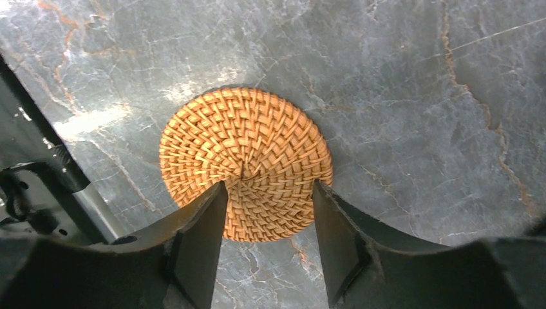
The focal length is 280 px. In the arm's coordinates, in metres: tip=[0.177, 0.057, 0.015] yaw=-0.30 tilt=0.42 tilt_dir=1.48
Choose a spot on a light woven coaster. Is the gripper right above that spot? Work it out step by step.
Light woven coaster: at (241, 140)
Where the gripper would land: (269, 182)
Offset right in the image ≈ -0.015 m
Offset up in the image ≈ 0.024 m
Image right, in the arm's axes = (cos(yaw), sin(yaw)) = (cos(-0.30), sin(-0.30)) = (0.955, -0.296)
Image up, in the arm's axes = (-sin(yaw), cos(yaw)) = (0.296, 0.955)
Move = offset right × image right + offset up × image up = -0.015 × (0.955, -0.296) + 0.024 × (0.296, 0.955) = (-0.007, 0.027) m
Goal = tip + move = (0.177, 0.057) + (-0.007, 0.027) = (0.170, 0.084) m
Length of the move = √((-0.007)² + 0.027²) = 0.028 m
Lined up (within 0.02 m)? 0.028 ≥ 0.02, so no
